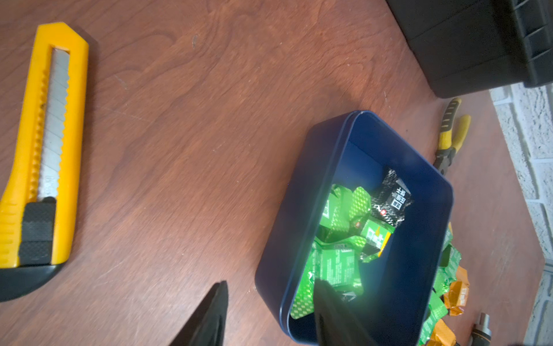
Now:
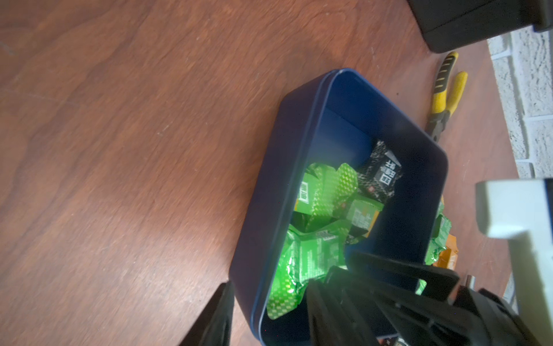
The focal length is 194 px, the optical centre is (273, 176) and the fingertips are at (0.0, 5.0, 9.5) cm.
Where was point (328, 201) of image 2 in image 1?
[345, 218]
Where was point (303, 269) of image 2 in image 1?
[323, 275]
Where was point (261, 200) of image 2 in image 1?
[289, 211]
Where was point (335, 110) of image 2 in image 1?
[353, 141]
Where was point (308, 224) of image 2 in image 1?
[327, 237]
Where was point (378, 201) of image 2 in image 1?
[389, 224]
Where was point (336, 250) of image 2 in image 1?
[352, 262]
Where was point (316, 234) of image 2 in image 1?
[335, 246]
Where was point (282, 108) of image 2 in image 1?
[309, 136]
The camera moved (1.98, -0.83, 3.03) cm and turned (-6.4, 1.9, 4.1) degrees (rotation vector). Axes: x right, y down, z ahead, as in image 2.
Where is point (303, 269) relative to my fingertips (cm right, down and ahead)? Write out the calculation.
Same point in image 1: (323, 275)
Lens distortion: small
With the camera's turn undone = (323, 275) rotated by (6.4, -1.9, -4.1) degrees = (320, 245)
Parallax in y = 245 - 269 = -24 px
Pixels from centre = 245 - 176 = 69 px
Depth = (focal length * move down - pixels from centre * move ahead) / parallax = (194 * (-0.83) - 69 * 3.03) / (-24) = (-161.02 - 209.07) / (-24) = -370.09 / (-24) = 15.4 cm
Right of the camera: about 2.4 cm
Down from the camera: about 6.9 cm
Offset = (right, down, depth) - fingertips = (2.4, 6.9, 15.4) - (0.0, 5.0, 9.5) = (2.4, 1.9, 5.9) cm
Between the fingers? no
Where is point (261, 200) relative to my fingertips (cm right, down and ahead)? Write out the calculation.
Same point in image 1: (289, 211)
Lens distortion: small
With the camera's turn undone = (289, 211) rotated by (6.4, -1.9, -4.1) degrees = (284, 188)
Parallax in x = 284 - 261 = 23 px
Pixels from centre = 284 - 273 = 11 px
Depth = (focal length * move right - pixels from centre * move ahead) / parallax = (194 * 1.98 - 11 * 3.03) / 23 = (384.12 - 33.33) / 23 = 350.79 / 23 = 15.3 cm
Right of the camera = (x - centre x) * depth / focal length = (261 - 273) * 15.3 / 194 = -0.9 cm
Down from the camera = (y - centre y) * depth / focal length = (200 - 176) * 15.3 / 194 = 1.9 cm
Offset = (right, down, depth) - fingertips = (-0.9, 1.9, 15.3) - (0.0, 5.0, 9.5) = (-0.9, -3.1, 5.8) cm
Between the fingers? no
